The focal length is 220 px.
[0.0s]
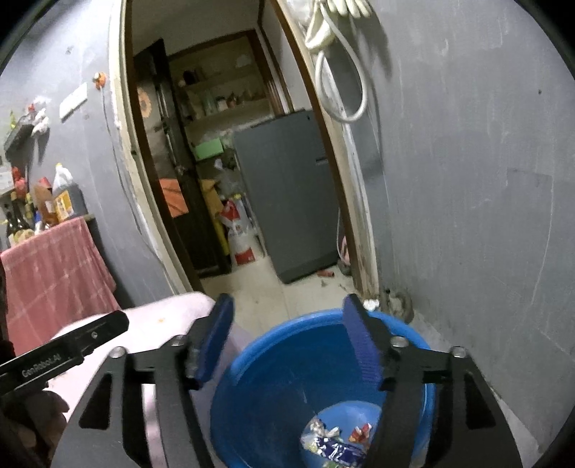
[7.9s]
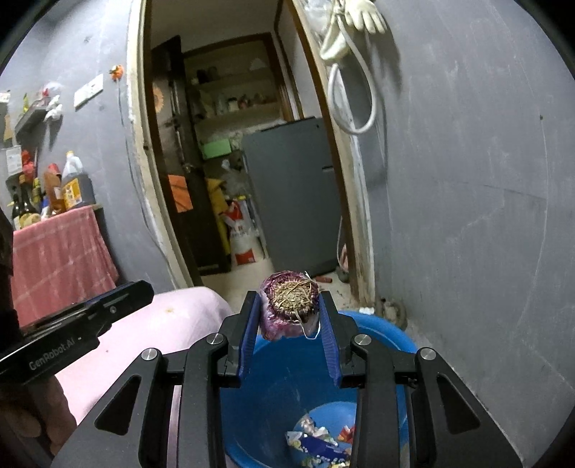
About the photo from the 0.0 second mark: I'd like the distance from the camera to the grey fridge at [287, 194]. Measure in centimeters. about 107.6cm
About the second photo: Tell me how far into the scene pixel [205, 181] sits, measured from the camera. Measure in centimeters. about 151.1cm
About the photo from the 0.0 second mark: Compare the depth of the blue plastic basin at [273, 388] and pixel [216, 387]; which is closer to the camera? pixel [216, 387]
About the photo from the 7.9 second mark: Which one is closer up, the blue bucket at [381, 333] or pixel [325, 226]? the blue bucket at [381, 333]
